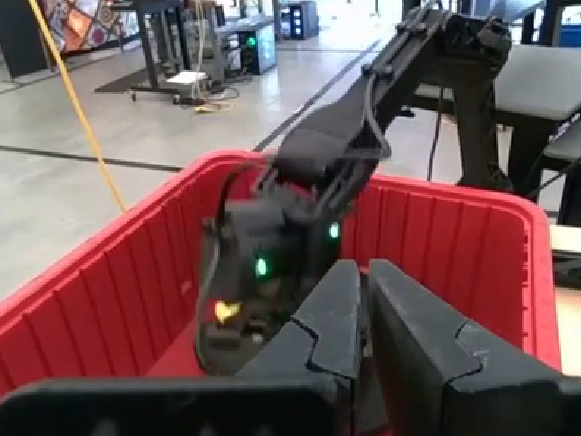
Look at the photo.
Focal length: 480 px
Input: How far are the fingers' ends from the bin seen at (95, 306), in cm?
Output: 42.9 centimeters
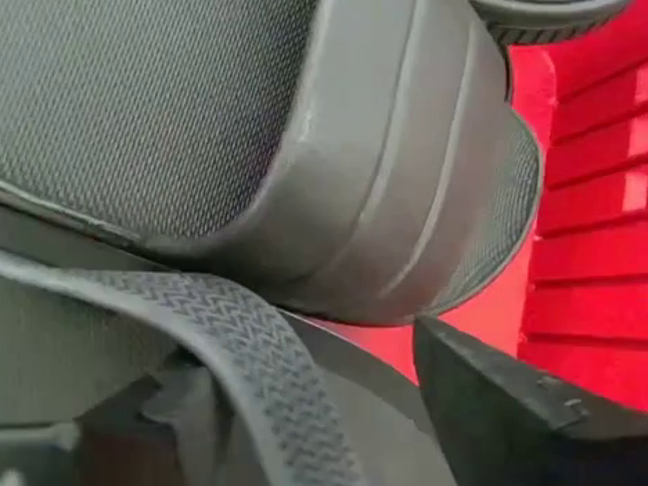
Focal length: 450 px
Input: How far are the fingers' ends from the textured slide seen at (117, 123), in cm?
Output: 7.3 centimeters
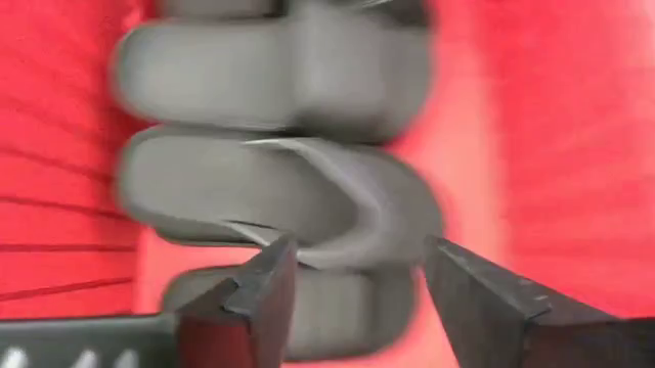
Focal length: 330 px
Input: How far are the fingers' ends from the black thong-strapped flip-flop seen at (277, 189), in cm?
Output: 18.0 centimeters
